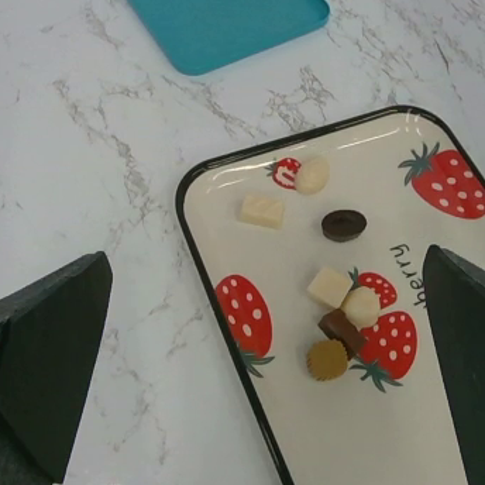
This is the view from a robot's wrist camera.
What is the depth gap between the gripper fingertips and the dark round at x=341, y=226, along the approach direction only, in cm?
In the gripper's forward direction, the gap from the tips to the dark round at x=341, y=226 measures 18.6cm.
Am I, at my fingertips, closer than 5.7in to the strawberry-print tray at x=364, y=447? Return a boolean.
False
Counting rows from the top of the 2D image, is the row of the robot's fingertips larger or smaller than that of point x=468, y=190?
The row number is larger for the robot's fingertips.
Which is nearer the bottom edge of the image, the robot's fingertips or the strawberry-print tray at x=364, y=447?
The strawberry-print tray at x=364, y=447 is nearer the bottom of the image than the robot's fingertips.
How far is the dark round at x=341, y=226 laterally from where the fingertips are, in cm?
The lateral shift required before the jaws line up with the dark round at x=341, y=226 is 6.0cm to the right.
